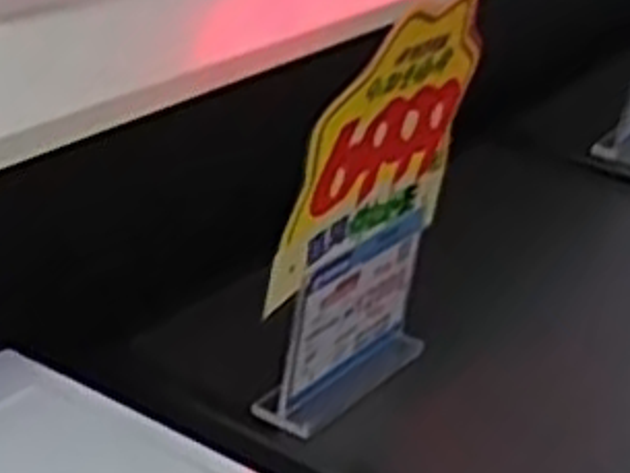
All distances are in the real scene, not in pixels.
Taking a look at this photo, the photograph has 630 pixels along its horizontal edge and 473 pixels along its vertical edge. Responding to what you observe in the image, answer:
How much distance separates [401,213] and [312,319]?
0.104 meters

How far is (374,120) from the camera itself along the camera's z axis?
2.478ft

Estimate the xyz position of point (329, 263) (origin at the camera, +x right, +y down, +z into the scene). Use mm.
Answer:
(9, 16, 781)

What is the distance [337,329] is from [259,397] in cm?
6.8

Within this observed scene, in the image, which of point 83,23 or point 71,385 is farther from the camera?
point 83,23

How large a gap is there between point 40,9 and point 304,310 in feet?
0.838

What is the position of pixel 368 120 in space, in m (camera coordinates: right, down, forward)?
(0.031, -0.067, 0.750)

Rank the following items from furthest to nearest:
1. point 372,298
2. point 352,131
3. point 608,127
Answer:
point 608,127
point 372,298
point 352,131

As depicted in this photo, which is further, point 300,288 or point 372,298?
point 372,298

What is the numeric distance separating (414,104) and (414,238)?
0.350 feet

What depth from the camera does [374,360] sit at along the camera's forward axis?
2.924 ft

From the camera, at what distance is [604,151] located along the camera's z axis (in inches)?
52.95

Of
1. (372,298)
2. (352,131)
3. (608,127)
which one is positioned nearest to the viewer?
(352,131)

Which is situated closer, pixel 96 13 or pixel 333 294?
pixel 333 294

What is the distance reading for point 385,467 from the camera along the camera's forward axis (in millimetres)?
766

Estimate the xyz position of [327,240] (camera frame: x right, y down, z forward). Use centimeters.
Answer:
(0.7, 0.2, 76.7)

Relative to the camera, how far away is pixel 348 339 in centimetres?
84.5

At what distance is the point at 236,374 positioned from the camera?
0.798 m

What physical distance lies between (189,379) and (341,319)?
0.105 m

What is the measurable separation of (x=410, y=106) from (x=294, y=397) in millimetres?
196

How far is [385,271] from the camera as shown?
858 mm

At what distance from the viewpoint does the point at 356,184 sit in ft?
2.528

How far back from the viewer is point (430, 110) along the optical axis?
0.821 meters
